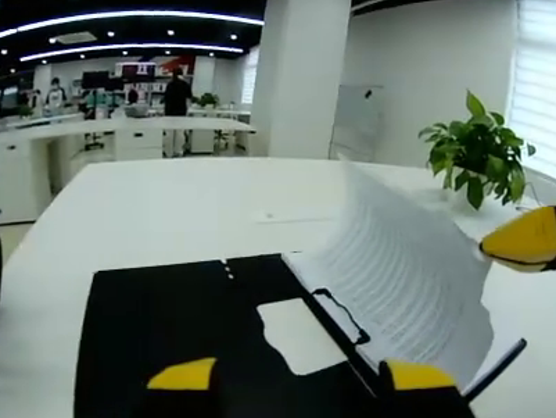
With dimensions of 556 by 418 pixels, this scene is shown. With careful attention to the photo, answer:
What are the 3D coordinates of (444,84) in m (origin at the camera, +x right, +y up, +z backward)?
(1.661, 1.316, -2.439)

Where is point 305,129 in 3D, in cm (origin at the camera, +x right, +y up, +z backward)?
(28.2, 83.4, -298.5)

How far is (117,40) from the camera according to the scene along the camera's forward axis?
16.881 feet

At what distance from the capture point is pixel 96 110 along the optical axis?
15.096ft

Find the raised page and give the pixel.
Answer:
(404, 263)

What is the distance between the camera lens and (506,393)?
0.182m

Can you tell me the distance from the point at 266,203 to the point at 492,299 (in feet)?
1.590

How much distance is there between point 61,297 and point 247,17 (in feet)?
17.639

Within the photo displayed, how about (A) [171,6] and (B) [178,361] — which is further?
(A) [171,6]

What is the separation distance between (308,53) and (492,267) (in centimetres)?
278.3

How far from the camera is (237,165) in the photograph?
3.180ft

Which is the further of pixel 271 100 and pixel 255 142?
pixel 255 142

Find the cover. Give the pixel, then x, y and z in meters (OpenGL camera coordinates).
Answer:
[160,339], at (-0.118, -0.124, -0.248)

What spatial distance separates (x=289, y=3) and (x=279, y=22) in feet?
0.816

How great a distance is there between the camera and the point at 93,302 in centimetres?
27.8

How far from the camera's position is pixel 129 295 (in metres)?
0.301

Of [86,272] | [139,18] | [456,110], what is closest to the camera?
[86,272]

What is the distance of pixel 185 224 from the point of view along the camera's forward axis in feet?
1.634

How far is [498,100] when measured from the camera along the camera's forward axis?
1926 mm
